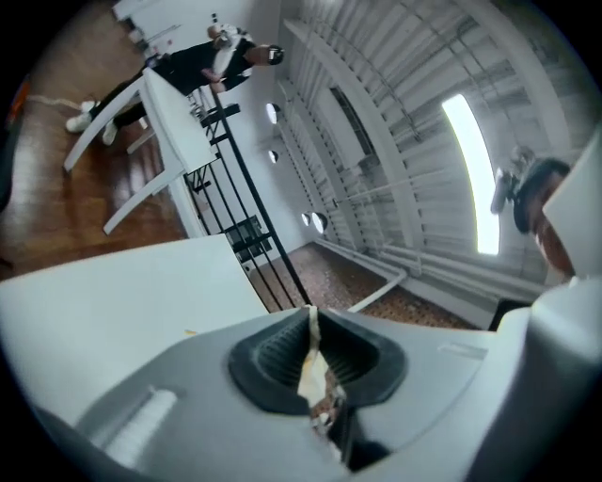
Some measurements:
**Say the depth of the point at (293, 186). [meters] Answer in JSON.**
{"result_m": 5.266}

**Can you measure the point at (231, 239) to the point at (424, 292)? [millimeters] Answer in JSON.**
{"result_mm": 6771}

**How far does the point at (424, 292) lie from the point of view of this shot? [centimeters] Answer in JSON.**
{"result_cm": 157.0}

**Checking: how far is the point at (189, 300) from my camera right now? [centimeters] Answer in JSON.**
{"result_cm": 25.8}

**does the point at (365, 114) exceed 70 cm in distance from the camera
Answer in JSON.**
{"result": true}

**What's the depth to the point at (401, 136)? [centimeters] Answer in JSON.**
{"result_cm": 144.0}

